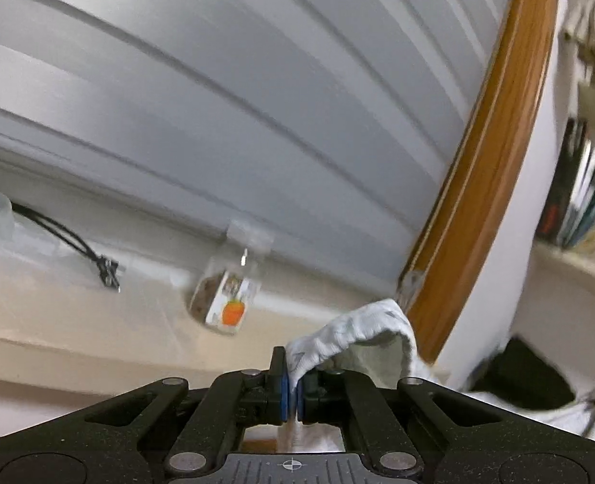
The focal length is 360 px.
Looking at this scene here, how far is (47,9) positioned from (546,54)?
0.750 meters

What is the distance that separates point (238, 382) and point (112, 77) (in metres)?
0.225

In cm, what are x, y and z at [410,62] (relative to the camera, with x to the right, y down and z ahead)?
(13.7, -22.0, 38.4)

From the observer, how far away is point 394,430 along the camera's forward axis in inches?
2.59

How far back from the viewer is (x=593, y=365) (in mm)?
732

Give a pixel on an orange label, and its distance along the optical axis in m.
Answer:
(225, 298), 0.275 m

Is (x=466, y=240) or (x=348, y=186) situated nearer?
(x=348, y=186)

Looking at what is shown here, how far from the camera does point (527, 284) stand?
0.874m

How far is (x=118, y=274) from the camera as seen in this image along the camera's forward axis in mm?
252

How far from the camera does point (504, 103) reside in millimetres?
489

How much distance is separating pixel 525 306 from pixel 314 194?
911 millimetres

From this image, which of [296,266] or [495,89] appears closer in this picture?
[296,266]

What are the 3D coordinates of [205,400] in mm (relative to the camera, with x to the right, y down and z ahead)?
(-22, 38, 79)

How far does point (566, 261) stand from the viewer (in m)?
0.712

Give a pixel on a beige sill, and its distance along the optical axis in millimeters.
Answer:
[45, 320], 154 millimeters

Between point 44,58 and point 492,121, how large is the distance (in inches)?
22.94

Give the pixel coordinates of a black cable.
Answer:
(60, 233)

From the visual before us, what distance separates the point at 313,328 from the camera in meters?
0.431

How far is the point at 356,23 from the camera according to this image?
1.044 feet

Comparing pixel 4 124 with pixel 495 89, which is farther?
pixel 495 89
